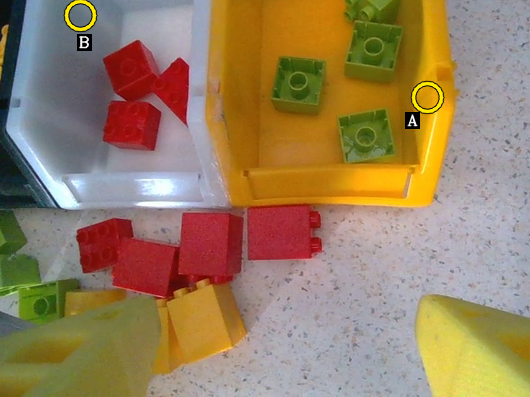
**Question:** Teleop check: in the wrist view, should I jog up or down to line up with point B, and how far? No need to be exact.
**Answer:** Up by 7 cm.

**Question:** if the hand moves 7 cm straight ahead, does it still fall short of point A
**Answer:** Yes.

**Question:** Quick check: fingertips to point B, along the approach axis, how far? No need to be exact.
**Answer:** ~21 cm.

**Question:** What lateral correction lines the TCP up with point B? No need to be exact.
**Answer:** Left by 14 cm.

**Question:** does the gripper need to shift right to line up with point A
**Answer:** Yes.

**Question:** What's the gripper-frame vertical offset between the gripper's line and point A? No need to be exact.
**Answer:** Up by 3 cm.

